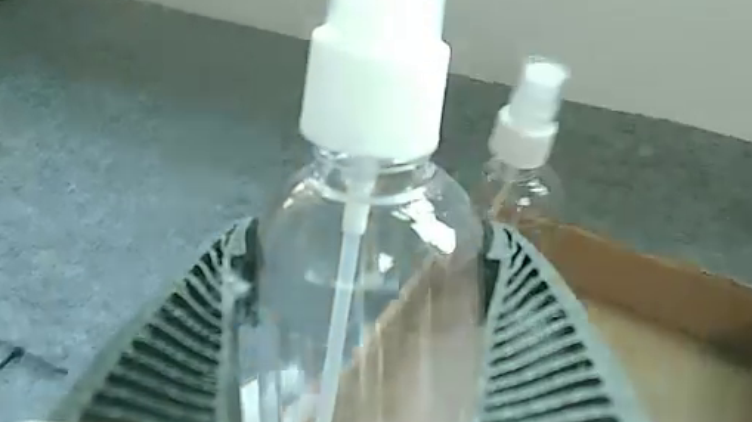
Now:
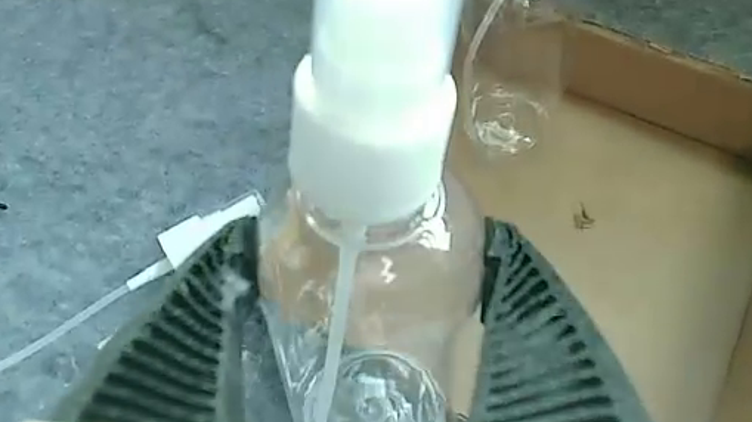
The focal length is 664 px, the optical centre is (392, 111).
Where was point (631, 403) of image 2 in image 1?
on the gripper
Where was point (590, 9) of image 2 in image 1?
[573, 215]
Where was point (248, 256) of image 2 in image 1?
on the gripper
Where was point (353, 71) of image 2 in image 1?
moved
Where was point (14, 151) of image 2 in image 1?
[80, 323]
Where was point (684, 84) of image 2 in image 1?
[655, 279]
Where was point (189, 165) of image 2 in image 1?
hidden
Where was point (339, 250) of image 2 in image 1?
moved
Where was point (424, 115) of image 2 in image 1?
moved
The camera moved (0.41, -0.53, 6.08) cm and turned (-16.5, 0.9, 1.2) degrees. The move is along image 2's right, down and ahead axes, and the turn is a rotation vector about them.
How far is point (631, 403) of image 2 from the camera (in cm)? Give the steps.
Match in image 1: it moves with the camera, so can't triangulate
Depth by eye ≈ 8.1 cm
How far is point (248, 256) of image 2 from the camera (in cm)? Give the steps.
Match in image 1: it moves with the camera, so can't triangulate
Depth by eye ≈ 11.5 cm
